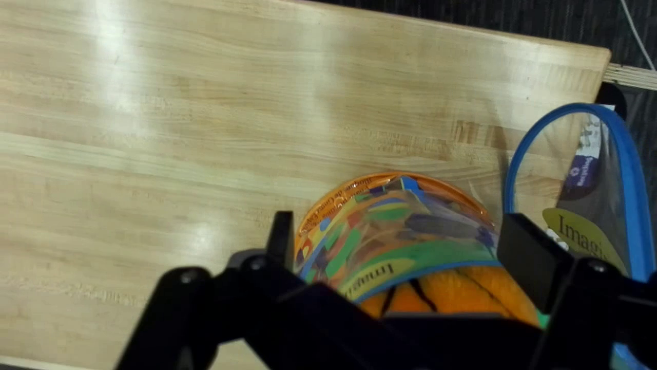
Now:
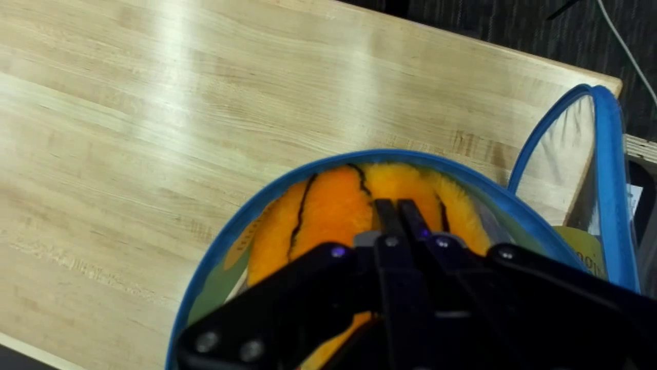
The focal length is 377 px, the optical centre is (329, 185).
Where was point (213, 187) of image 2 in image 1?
[227, 207]
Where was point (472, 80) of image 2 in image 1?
[468, 70]
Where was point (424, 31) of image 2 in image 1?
[416, 25]
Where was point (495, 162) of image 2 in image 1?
[495, 145]
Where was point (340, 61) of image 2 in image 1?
[333, 68]
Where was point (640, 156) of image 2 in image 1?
[615, 81]
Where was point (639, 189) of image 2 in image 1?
[613, 106]
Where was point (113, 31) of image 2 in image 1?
[81, 66]
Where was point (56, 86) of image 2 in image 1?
[35, 132]
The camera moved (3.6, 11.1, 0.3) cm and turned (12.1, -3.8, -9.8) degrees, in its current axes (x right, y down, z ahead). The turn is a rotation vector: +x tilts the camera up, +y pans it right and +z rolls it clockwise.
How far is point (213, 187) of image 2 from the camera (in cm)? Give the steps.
In image 1: (227, 207)
Lens distortion: small
Without the rotation = (227, 207) rotated by (-12.1, 3.8, 9.8) degrees = (242, 272)
Disparity in y = 272 - 187 = 85 px
Pixels from centre = 272 - 185 = 87 px
Depth = (focal length · move down - pixels from centre · move ahead) / disparity = (377 · 11.1 - 87 · 0.3) / 85 = (4184.7 - 26.1) / 85 = 4158.6 / 85 = 48.9 cm
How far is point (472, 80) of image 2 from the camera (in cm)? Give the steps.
In image 1: (468, 70)
Lens distortion: small
Without the rotation = (468, 70) rotated by (-12.1, 3.8, 9.8) degrees = (503, 177)
Disparity in y = 177 - 80 = 97 px
Pixels from centre = 177 - 185 = -8 px
Depth = (focal length · move down - pixels from centre · move ahead) / disparity = (377 · 11.1 - (-8) · 0.3) / 97 = (4184.7 - (-2.4)) / 97 = 4187.1 / 97 = 43.2 cm
